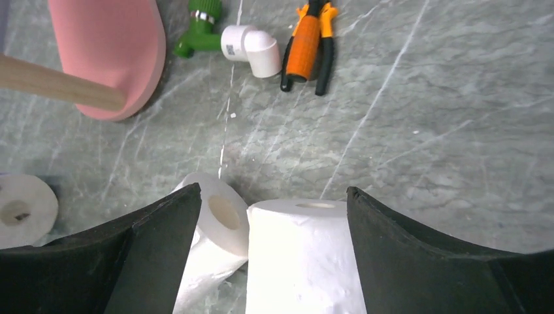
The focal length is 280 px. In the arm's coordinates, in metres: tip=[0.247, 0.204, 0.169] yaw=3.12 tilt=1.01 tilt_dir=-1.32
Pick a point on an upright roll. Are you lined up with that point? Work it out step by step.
Upright roll: pixel (304, 256)
Spot straight below the gripper: (336, 185)
Gap right in the image ≈ 0.001 m
Gap up in the image ≈ -0.045 m
Image right, in the arm's axes = (cos(yaw), sin(yaw)) = (cos(3.12), sin(3.12)) = (-1.000, 0.022)
Image up, in the arm's axes = (-sin(yaw), cos(yaw)) = (-0.022, -1.000)
Move = gap right · image right + gap up · image up = 0.001 · (-1.000, 0.022) + (-0.045) · (-0.022, -1.000) = (0.000, 0.045) m
Goal = tip + move = (0.247, 0.204) + (0.000, 0.045) = (0.247, 0.249) m
Length of the move = √(0.000² + 0.045²) = 0.045 m
Lined up (within 0.02 m)? 0.045 ≥ 0.02, so no
